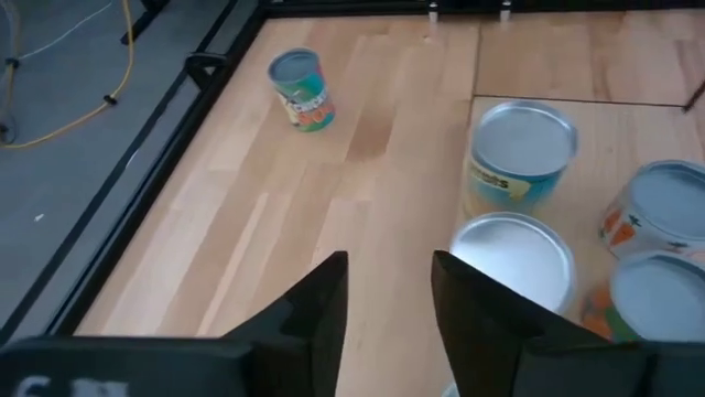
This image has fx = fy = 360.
- Is the pale-blue-topped can @ column 524, row 136 to the right of the soup can @ column 294, row 66 or to the left of it, in the image?
(A) right
(B) left
- (A)
- Which vertical direction in image space increases the gripper's clearance from the pale-blue-topped can @ column 524, row 136?
(A) up
(B) down
- (B)
- quick one: in the image, would the soup can @ column 294, row 66 go down or up to get to the pale-blue-topped can @ column 524, row 136?
(A) up
(B) down
- (B)
- compared to the soup can @ column 294, row 66, is the pale-blue-topped can @ column 524, row 136 closer to or farther from the camera?
(A) closer
(B) farther
- (A)
